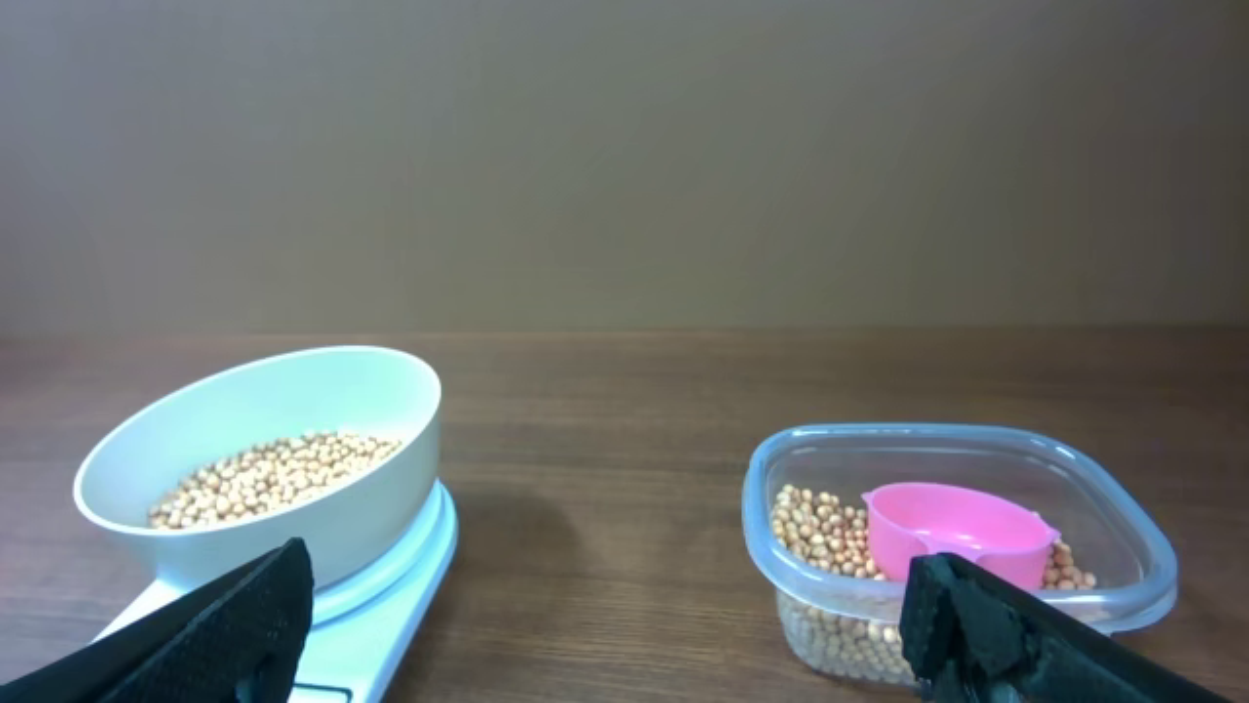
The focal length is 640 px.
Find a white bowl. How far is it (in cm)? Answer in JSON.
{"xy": [365, 389], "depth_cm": 39.4}
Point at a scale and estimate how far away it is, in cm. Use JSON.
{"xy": [371, 608], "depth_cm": 30.4}
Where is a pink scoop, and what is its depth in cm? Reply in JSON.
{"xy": [929, 518], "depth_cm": 30.9}
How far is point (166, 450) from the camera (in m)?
0.340
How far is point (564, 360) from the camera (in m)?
0.590
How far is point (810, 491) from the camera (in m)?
0.327
